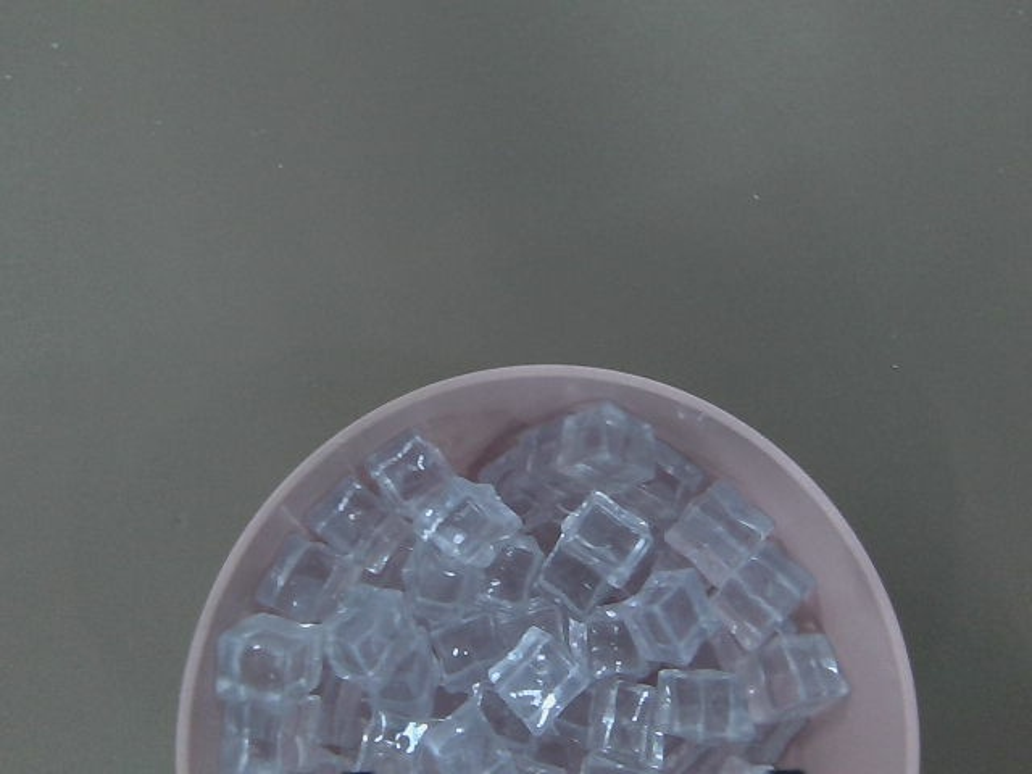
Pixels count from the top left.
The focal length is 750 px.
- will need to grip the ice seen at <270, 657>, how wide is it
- Around 0.03m
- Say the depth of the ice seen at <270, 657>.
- Around 0.23m
